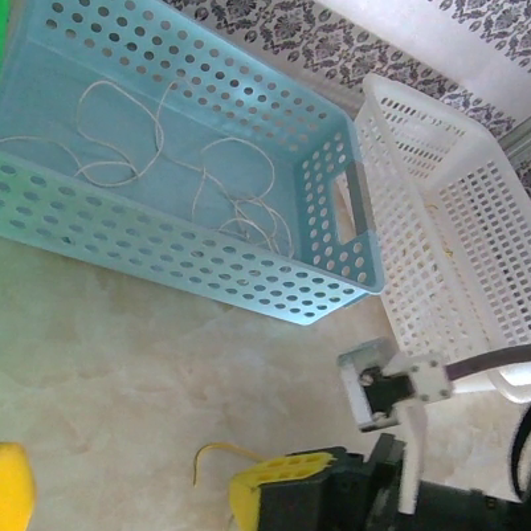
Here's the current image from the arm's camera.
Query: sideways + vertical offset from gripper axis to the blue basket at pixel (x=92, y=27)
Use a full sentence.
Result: The in-plane displacement from the gripper axis to the blue basket at pixel (x=92, y=27) amounts to 15.8 cm to the left and 7.4 cm up.
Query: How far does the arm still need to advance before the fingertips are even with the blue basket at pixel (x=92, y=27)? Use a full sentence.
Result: The approach-axis offset between the TCP and the blue basket at pixel (x=92, y=27) is 38.4 cm.
